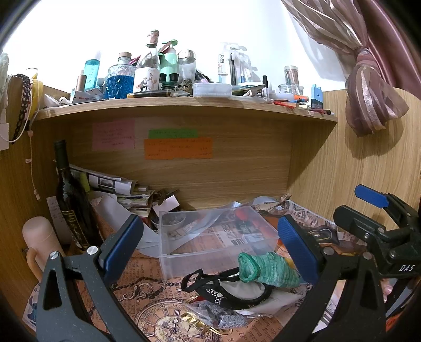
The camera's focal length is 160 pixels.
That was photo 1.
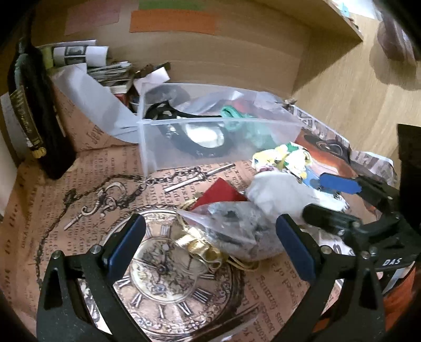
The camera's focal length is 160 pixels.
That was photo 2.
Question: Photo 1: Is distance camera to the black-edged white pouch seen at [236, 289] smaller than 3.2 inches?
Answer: no

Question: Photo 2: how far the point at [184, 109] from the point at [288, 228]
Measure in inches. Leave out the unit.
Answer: 12.1

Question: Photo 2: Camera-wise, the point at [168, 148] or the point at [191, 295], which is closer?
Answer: point at [191, 295]

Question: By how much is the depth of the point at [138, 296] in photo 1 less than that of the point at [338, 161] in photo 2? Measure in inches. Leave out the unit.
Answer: 3.3

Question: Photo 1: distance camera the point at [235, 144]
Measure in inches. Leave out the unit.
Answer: 20.6

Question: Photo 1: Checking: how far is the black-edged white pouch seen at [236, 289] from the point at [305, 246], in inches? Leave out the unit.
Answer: 7.4

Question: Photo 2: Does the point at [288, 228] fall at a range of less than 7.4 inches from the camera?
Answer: yes

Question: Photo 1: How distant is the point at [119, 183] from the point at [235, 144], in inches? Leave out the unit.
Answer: 14.5

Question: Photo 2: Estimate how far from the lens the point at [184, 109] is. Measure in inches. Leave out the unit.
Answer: 12.8

